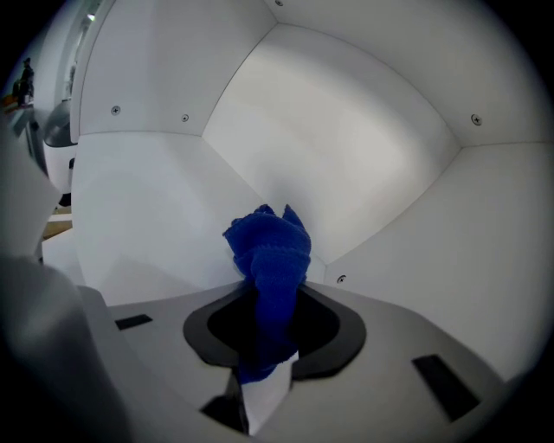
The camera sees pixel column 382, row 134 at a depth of 0.128m.
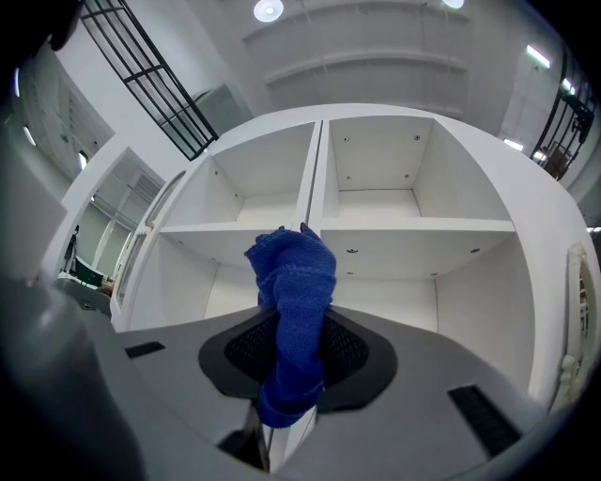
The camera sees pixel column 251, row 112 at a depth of 2.601m.
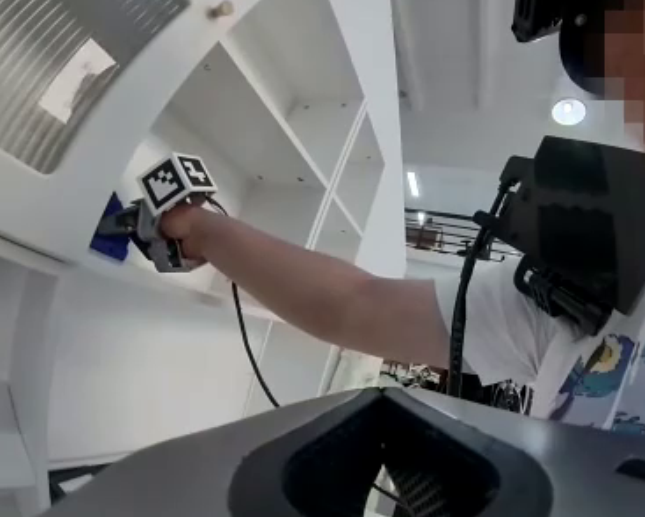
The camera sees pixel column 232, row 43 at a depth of 0.557m.
